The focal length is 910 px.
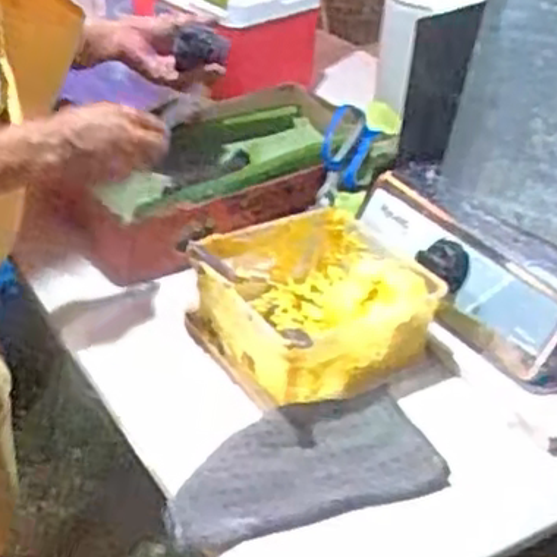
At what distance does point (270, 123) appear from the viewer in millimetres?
1229

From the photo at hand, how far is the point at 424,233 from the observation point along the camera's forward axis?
94.2 centimetres

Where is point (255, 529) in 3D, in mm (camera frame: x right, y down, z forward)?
(-18, 191, 713)

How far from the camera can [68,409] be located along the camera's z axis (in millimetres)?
1028

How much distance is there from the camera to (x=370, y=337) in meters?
0.840

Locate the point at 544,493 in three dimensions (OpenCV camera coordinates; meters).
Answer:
(0.231, 0.186, 0.833)

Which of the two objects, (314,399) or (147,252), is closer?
(314,399)

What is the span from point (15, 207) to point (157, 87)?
0.287 metres

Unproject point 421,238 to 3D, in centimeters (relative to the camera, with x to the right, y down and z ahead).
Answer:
(14.3, -4.1, 93.3)

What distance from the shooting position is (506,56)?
87.7cm

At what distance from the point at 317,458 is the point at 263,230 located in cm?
26.3

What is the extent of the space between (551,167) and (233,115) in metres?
0.478

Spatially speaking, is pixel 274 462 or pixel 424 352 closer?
pixel 274 462

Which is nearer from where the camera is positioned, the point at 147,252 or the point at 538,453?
the point at 538,453

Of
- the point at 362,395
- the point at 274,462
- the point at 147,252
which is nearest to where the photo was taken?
the point at 274,462

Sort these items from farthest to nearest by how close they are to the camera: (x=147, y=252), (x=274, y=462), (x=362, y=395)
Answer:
(x=147, y=252), (x=362, y=395), (x=274, y=462)

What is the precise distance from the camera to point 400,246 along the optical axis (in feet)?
3.028

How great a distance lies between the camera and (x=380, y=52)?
54.76 inches

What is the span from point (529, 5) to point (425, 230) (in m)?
0.240

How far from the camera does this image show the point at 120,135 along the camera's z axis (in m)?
0.813

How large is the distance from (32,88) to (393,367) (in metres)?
0.491

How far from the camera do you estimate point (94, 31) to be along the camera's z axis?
1.062 metres

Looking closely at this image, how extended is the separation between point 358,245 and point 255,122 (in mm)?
352
